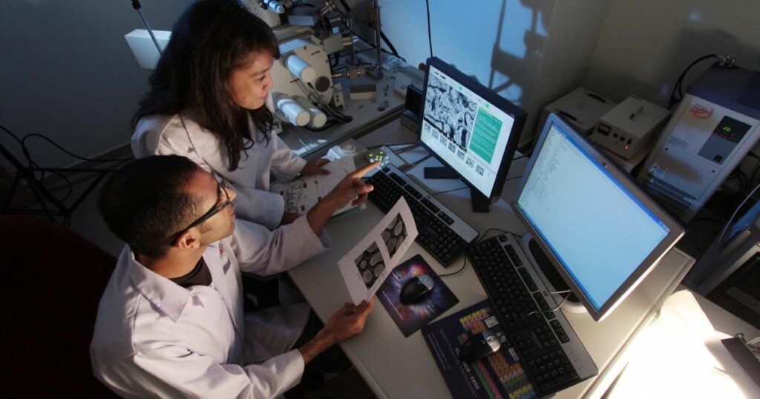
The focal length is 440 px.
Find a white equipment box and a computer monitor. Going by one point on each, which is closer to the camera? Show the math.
White equipment box: at (577, 110), depth: about 188.2 cm
Computer monitor: at (591, 218), depth: about 89.6 cm
Comparison: 89.6 < 188.2
Closer to the camera: computer monitor
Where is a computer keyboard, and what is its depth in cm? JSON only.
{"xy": [530, 317], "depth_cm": 97.7}
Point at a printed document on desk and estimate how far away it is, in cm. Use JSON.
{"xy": [378, 252], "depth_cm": 103.2}
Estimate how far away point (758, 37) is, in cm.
155.6
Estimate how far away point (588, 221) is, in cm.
90.6
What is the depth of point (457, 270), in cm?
110.9
